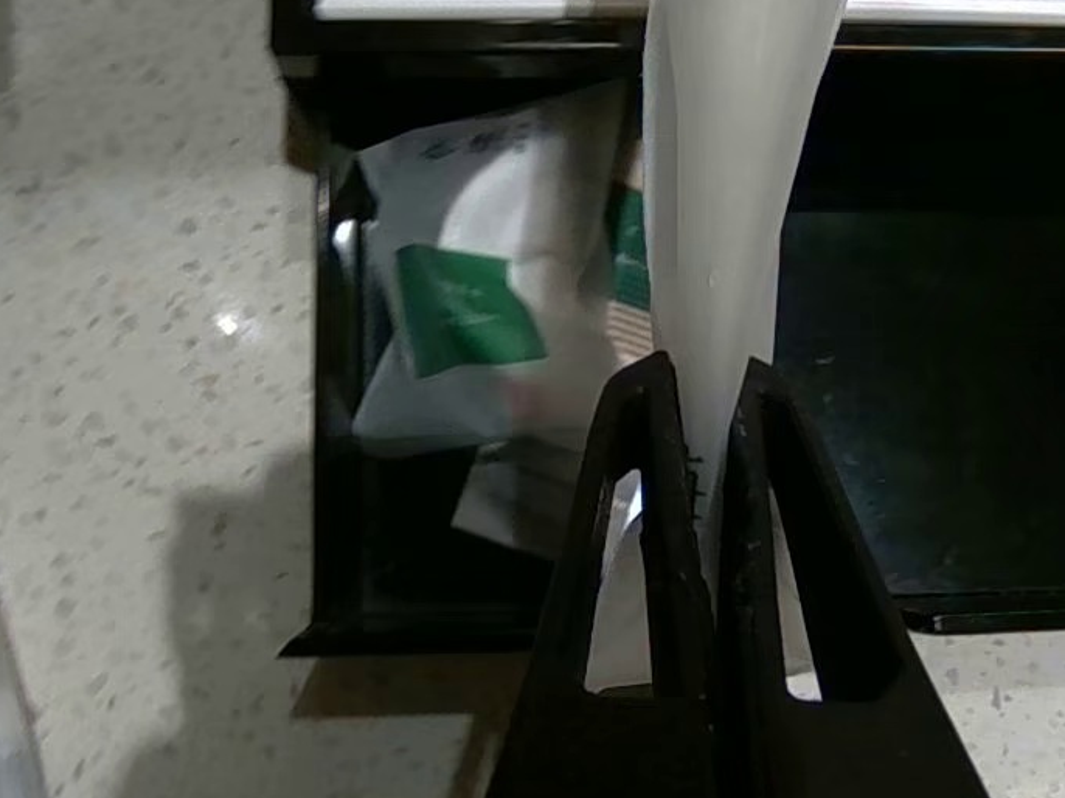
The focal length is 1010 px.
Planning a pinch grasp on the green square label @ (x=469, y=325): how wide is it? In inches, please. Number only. 1
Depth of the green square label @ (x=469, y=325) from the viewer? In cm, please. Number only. 22
